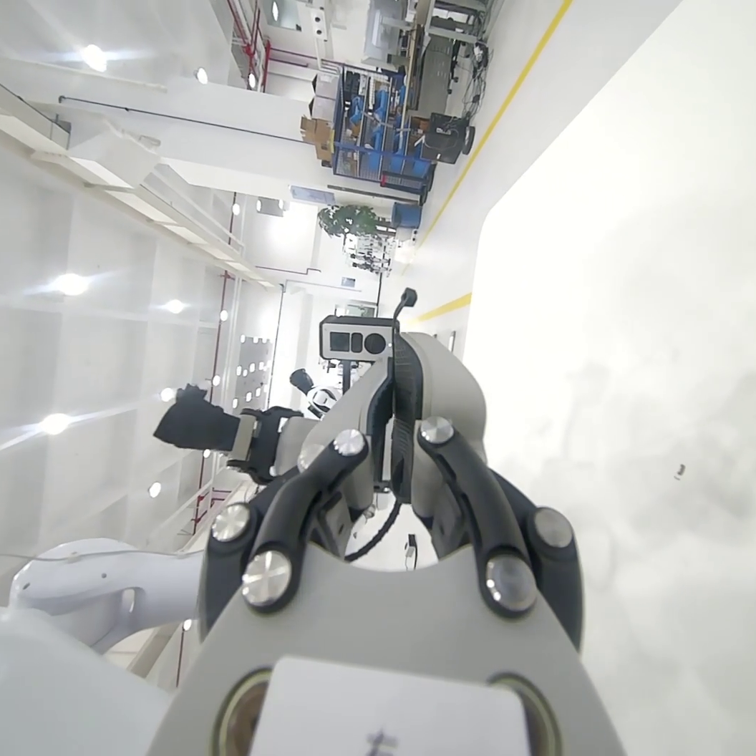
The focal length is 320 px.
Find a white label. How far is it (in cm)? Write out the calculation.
Position in the image: (400, 706)
Edges: (263, 706), (523, 706)
Size in the image = 523 - 263 = 260 px
Physical size ≈ 3.4 cm
Depth = focal length · physical size / size in the image = 320 · 3.4 / 260 = 4.2 cm
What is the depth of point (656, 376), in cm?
24.3
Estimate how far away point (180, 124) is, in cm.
423.5
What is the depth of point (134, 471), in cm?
518.5
